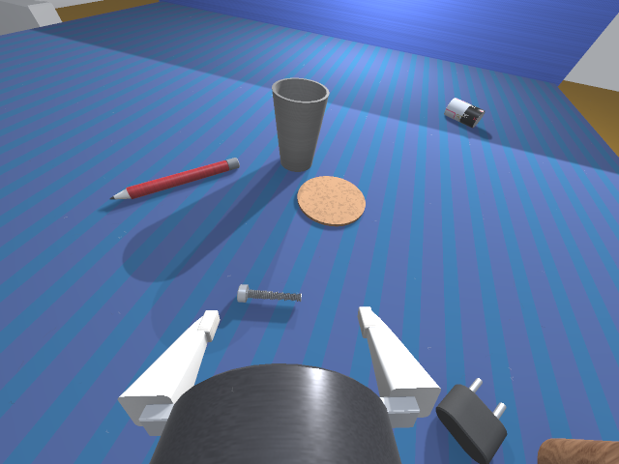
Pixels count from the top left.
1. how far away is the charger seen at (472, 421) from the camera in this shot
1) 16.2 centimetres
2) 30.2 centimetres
1
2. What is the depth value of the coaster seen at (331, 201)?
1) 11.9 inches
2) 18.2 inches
1
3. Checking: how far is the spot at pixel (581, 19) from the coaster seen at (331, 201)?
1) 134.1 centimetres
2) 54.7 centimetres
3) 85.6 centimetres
3
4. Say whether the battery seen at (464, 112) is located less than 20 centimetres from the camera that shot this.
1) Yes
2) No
2
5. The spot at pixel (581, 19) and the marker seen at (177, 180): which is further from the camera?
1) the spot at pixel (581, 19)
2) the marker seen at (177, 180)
1
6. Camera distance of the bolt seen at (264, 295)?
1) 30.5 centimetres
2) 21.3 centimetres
2
